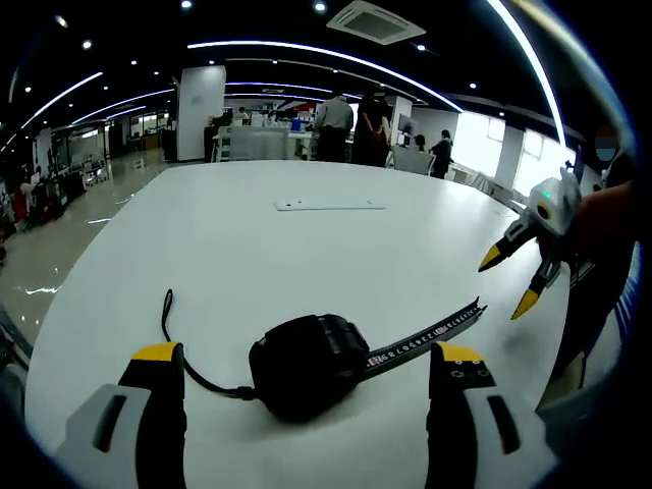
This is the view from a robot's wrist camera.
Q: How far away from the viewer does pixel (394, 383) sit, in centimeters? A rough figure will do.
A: 17 cm
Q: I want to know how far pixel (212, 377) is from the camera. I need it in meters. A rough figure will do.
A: 0.15 m
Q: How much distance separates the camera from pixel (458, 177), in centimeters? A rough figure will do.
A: 424 cm
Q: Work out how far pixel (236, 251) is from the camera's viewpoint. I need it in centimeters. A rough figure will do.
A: 32 cm
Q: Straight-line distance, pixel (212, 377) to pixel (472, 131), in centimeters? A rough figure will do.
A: 673 cm
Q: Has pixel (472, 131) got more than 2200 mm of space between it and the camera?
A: yes
